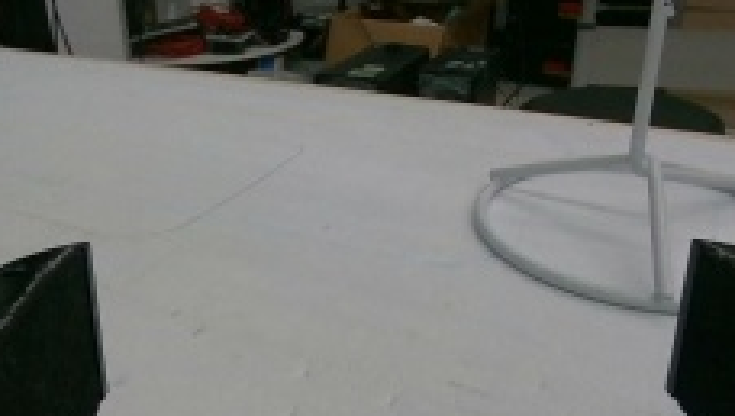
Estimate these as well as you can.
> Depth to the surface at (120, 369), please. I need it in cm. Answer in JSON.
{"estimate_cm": 21.0}
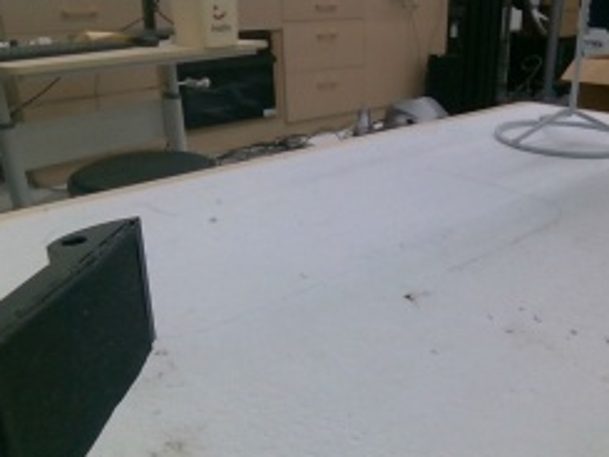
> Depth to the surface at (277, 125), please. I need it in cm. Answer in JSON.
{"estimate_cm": 295.9}
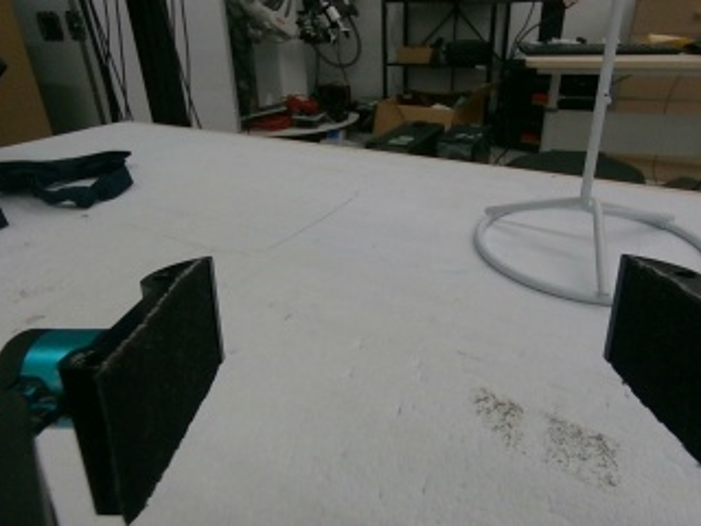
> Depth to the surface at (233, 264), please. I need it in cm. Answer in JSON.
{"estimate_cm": 28.6}
